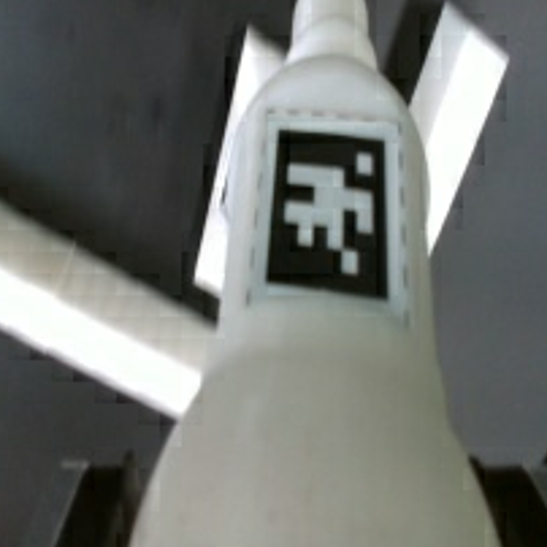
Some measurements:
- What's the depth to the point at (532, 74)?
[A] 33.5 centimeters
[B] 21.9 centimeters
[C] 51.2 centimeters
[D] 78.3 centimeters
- B
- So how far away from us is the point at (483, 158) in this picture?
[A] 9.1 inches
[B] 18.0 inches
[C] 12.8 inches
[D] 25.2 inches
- A
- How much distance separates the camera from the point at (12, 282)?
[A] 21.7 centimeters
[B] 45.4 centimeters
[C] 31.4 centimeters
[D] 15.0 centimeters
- A
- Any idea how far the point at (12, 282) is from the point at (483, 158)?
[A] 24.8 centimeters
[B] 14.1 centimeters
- A
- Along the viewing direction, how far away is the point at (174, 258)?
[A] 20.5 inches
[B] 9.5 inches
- B
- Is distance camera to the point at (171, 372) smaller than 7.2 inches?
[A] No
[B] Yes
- A
